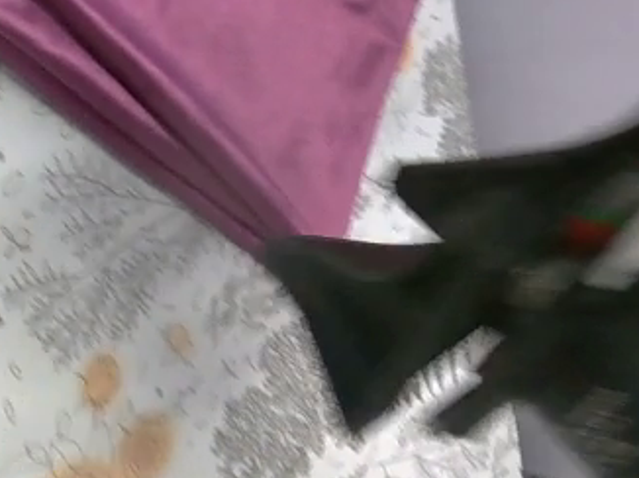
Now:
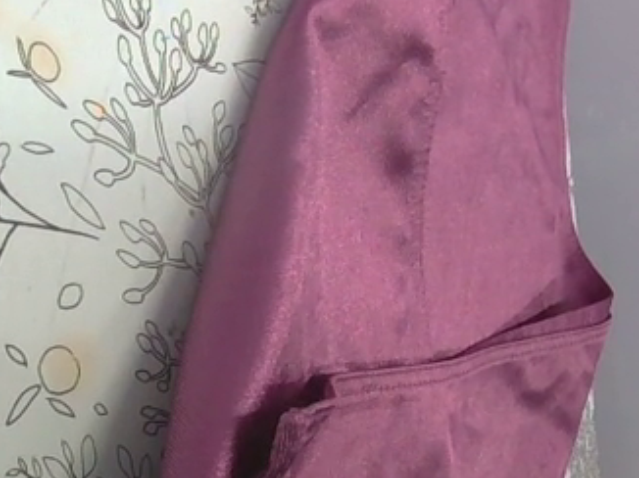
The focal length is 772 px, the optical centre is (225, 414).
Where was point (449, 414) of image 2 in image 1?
out of view
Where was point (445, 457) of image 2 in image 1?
[246, 29]
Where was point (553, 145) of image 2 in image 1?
out of view
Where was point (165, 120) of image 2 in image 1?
out of view
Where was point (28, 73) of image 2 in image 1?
out of view
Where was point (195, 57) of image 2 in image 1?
out of view
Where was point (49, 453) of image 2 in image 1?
out of view
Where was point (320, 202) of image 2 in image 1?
out of view
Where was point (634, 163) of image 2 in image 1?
out of view
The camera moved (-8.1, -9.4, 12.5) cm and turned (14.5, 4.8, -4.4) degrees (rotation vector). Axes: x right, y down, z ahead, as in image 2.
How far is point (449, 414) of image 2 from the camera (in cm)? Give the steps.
Match in image 1: out of view, so can't triangulate
Depth by eye ≈ 25.0 cm
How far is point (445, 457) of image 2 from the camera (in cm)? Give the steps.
Match in image 1: (246, 29)
Lens distortion: small
With the camera's turn undone = (246, 29) rotated by (-14.5, -4.8, 4.4) degrees = (202, 250)
Shift in x = 202 - 445 = -243 px
Pixels from centre = 202 - 225 = -23 px
Depth = (focal length × move right - pixels from centre × move ahead) / shift = (772 × (-8.1) - (-23) × 12.5) / (-243) = (-6253.2 - (-287.5)) / (-243) = -5965.7 / (-243) = 24.6 cm
